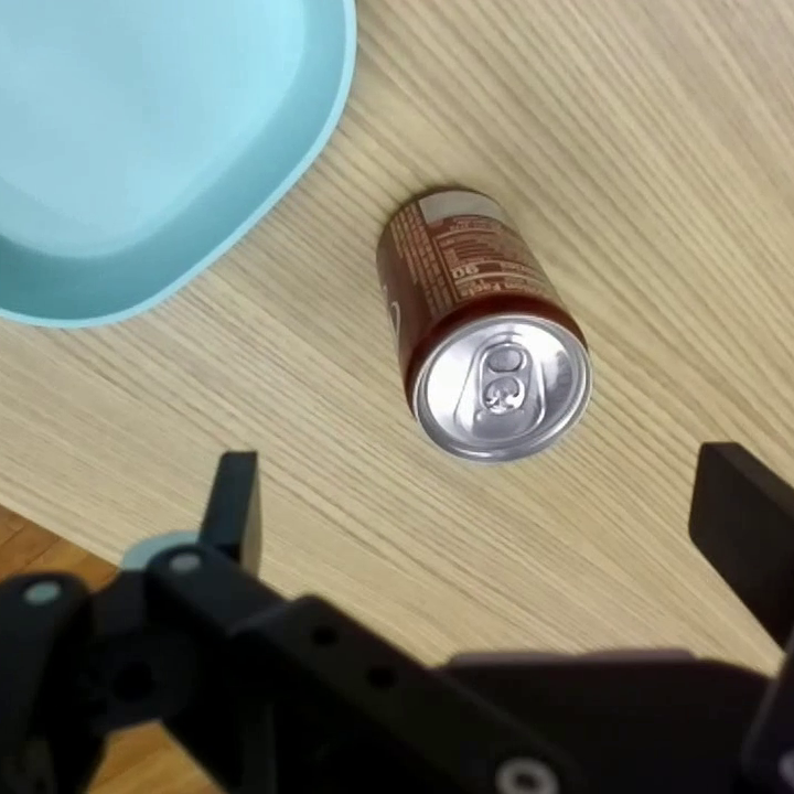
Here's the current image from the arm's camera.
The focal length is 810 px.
Q1. To pick up the dark red can at (x=478, y=320), how wide is it across? (Unit: cm) A rough figure will do. Write numbers in words.
A1. five centimetres

Q2. Find the distance between the dark red can at (x=478, y=320) and the turquoise plate at (x=44, y=109). (Unit: cm) A rough figure will do. Write numbers in words.
A2. seventeen centimetres

Q3. I want the one farther from the camera, the turquoise plate at (x=44, y=109) or the dark red can at (x=478, y=320).
A3. the turquoise plate

